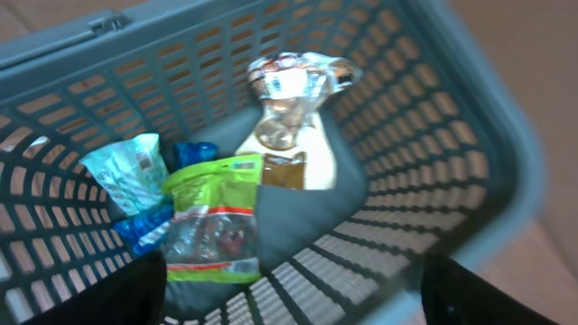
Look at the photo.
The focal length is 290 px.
Prompt: If a pan meant to centre the blue packet at (143,229) went the wrong way, which edge of the view would the blue packet at (143,229) drift toward, right or left?
Response: left

Prompt: After spinning the image half a turn, is the blue packet at (143,229) on the left-hand side?
Response: no

